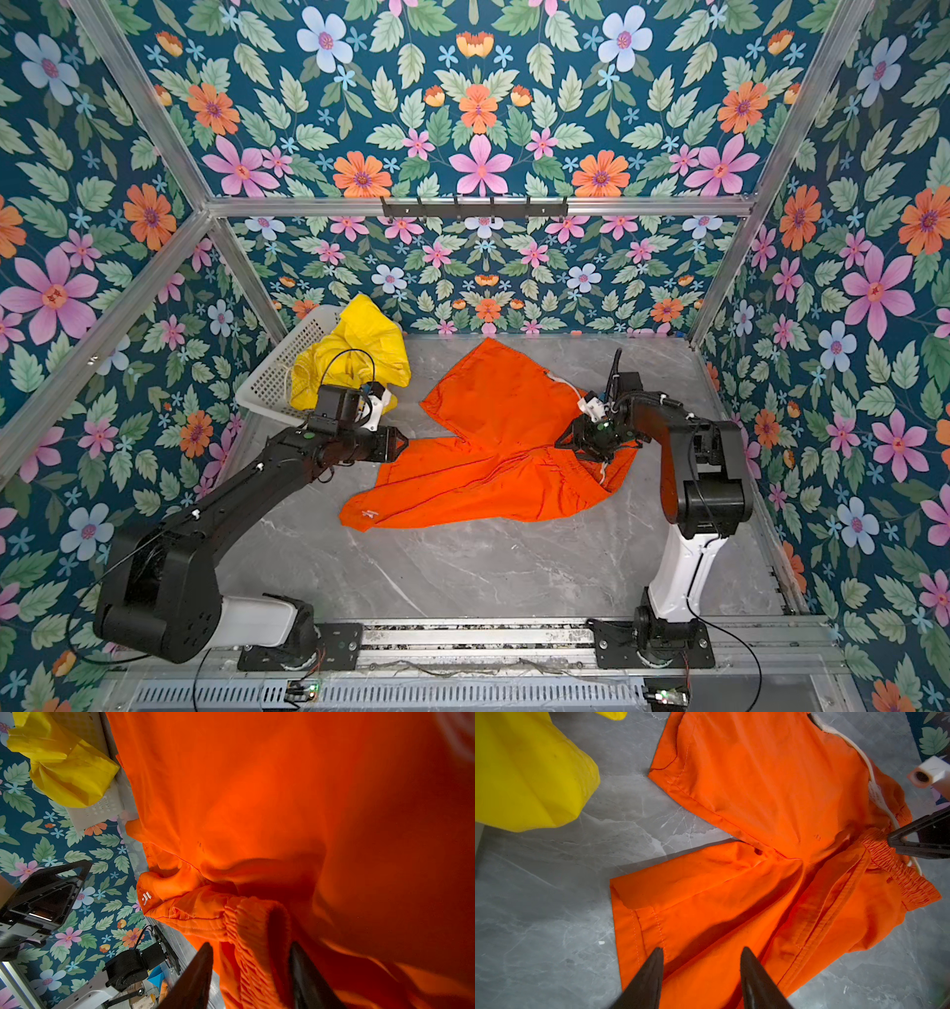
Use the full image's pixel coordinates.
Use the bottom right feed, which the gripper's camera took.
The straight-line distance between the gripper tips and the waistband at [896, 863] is 36.5 cm.
